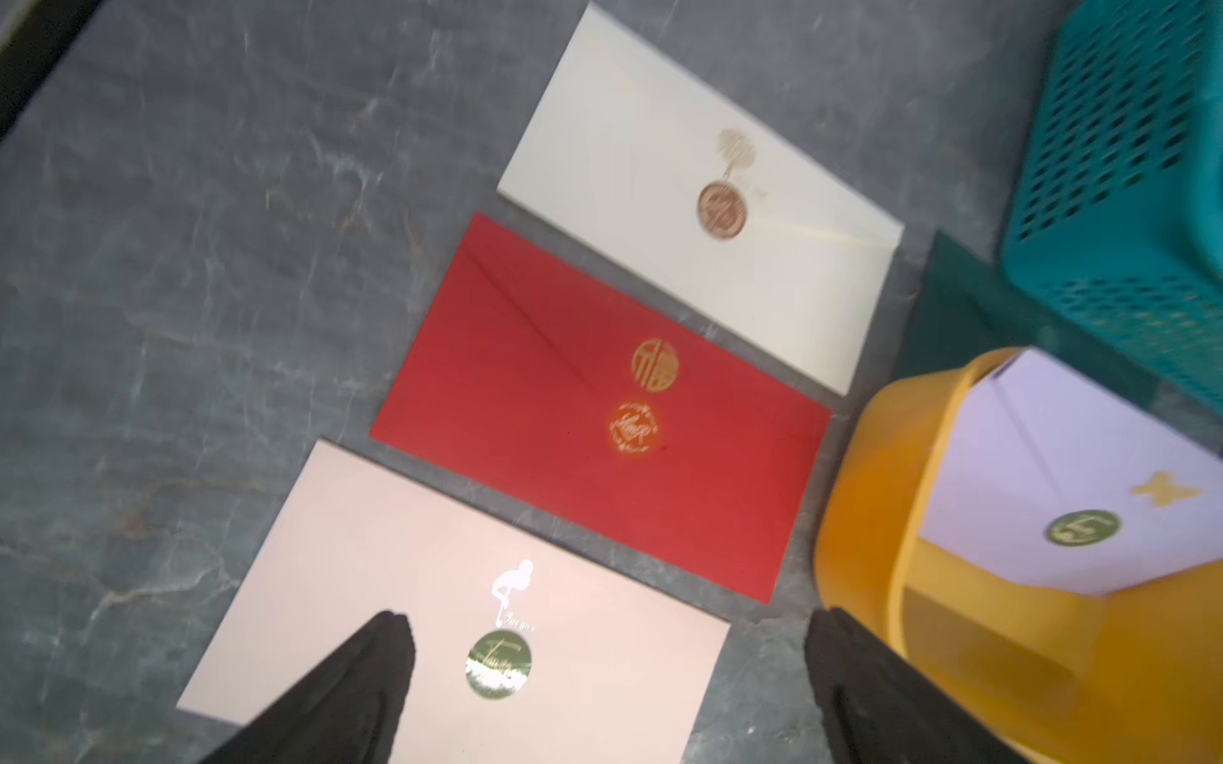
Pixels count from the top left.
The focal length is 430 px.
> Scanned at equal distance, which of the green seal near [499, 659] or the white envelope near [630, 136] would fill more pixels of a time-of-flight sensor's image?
the white envelope
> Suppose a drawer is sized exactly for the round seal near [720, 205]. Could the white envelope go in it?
no
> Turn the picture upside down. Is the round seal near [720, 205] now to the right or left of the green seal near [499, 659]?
left
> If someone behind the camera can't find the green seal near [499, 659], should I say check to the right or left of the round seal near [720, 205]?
left
